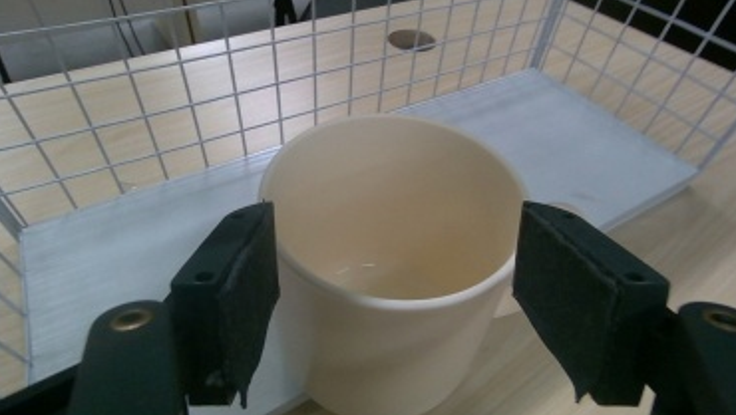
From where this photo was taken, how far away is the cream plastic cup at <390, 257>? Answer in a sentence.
From the lens, the cream plastic cup at <390, 257> is about 20.6 centimetres away.
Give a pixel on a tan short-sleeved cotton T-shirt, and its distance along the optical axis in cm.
I don't see the tan short-sleeved cotton T-shirt anywhere in the frame.
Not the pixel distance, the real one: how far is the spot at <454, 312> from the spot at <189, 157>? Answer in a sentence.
The distance of the spot at <454, 312> from the spot at <189, 157> is about 23.6 centimetres.
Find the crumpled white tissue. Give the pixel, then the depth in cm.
There isn't a crumpled white tissue in this view.
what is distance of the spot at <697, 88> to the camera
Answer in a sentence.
From the lens, the spot at <697, 88> is about 41.4 centimetres away.
